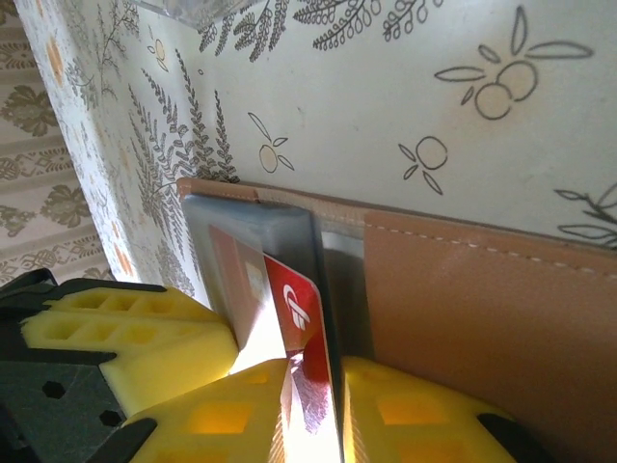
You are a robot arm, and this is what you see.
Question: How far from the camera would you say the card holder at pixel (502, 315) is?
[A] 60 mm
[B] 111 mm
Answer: [A] 60 mm

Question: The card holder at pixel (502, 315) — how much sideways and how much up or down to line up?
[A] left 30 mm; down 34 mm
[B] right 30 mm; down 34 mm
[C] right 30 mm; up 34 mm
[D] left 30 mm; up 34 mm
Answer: [C] right 30 mm; up 34 mm

